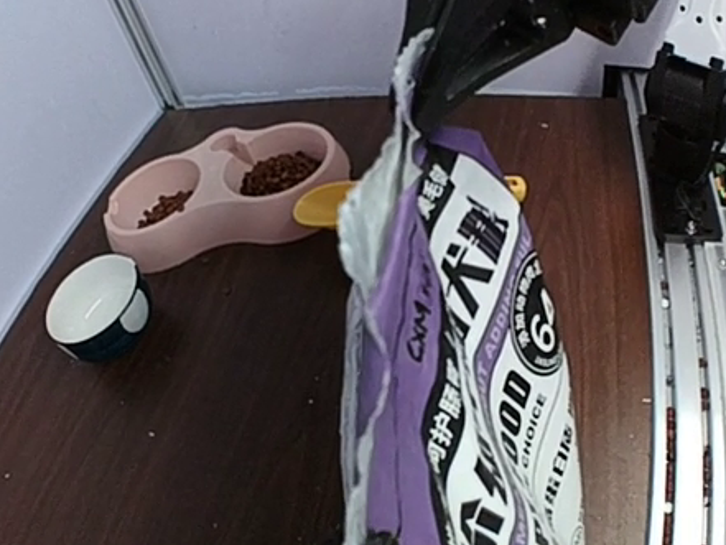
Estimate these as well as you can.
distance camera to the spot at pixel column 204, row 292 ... 56 cm
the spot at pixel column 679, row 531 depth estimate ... 32 cm
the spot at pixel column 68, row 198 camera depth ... 71 cm
